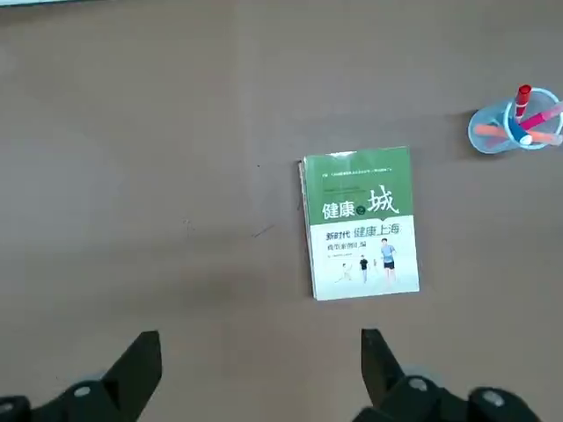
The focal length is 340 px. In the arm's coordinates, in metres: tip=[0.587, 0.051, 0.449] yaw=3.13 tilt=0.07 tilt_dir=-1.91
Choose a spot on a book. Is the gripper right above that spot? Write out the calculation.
Book: pixel (356, 192)
Spot straight below the gripper: (272, 232)
Offset right in the picture ~ 0.137 m
Offset up in the picture ~ 0.066 m
Picture right, in the arm's axes = (cos(yaw), sin(yaw)) = (cos(3.13), sin(3.13)) = (-1.000, 0.012)
Picture up, in the arm's axes = (-sin(yaw), cos(yaw)) = (-0.012, -1.000)
Move = offset right * picture right + offset up * picture up = 0.137 * (-1.000, 0.012) + 0.066 * (-0.012, -1.000) = (-0.138, -0.064) m
Target = tip + move = (0.587, 0.051) + (-0.138, -0.064) = (0.449, -0.013) m
Distance to move = sqrt((-0.138)**2 + (-0.064)**2) = 0.152 m
Lined up (within 0.02 m)? 0.152 >= 0.02, so no
